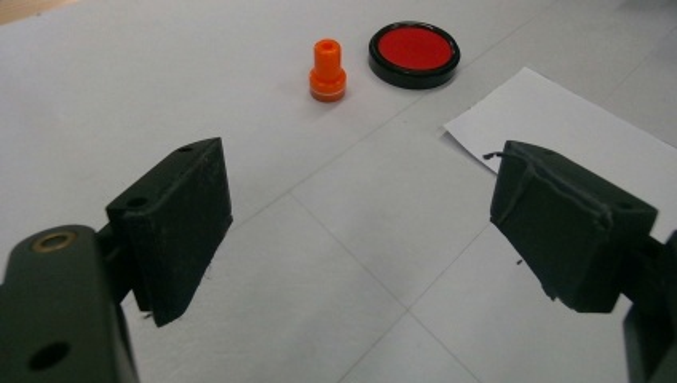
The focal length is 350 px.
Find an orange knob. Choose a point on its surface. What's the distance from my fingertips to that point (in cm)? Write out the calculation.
Where the fingertips would meet: at (353, 176), depth ≈ 10.8 cm
Orange knob: at (328, 74), depth ≈ 23.0 cm
Forward = object depth - fingertip depth = 23.0 - 10.8 = 12.2 cm
Right of the fingertips ≈ -1.2 cm
Down from the fingertips ≈ -7.3 cm
Total distance = sqrt(forward^2 + right^2 + down^2) = sqrt(12.2^2 + (-1.2)^2 + (-7.3)^2) = 14.3 cm
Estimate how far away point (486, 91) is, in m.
0.252
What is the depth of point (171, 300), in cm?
7.4
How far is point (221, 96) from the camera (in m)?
0.240
